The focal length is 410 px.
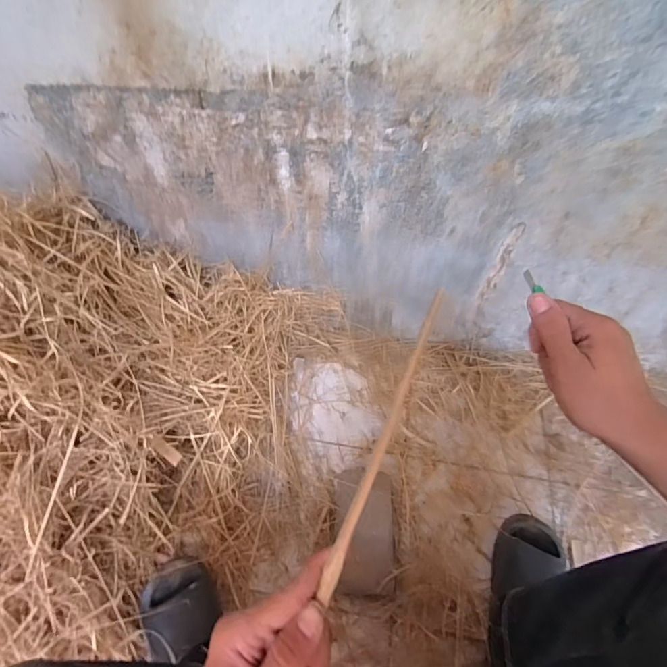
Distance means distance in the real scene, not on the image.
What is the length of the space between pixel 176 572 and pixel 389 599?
377mm

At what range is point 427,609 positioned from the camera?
0.71 meters

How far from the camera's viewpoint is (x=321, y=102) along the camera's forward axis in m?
0.62

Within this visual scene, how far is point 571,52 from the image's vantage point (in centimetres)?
51.5

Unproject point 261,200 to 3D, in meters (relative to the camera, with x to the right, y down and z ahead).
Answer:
(-0.137, -0.252, 0.781)

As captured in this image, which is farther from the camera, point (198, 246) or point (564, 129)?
point (198, 246)

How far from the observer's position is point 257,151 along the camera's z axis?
0.70 m

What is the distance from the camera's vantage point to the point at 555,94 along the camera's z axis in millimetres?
555

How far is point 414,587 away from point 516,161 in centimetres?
73.2

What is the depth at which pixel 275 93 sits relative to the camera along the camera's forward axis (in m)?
0.62

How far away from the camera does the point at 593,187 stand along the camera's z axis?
2.140ft

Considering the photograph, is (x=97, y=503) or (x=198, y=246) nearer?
(x=97, y=503)

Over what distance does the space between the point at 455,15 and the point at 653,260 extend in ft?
1.83

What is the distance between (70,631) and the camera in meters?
0.58

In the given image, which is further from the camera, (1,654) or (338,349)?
(338,349)

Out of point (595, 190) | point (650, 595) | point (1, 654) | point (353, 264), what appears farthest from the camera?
point (353, 264)

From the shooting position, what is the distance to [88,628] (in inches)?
23.42

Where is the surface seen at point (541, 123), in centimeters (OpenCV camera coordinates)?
(29.7, -30.1, 58.8)

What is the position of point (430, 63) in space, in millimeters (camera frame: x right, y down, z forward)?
(130, -363, 553)

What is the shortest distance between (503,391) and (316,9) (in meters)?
0.79

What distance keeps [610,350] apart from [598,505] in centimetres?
66.2

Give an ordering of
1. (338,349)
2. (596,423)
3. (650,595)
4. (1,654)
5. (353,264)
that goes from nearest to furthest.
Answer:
(596,423), (650,595), (1,654), (353,264), (338,349)

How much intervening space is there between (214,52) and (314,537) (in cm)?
83.3
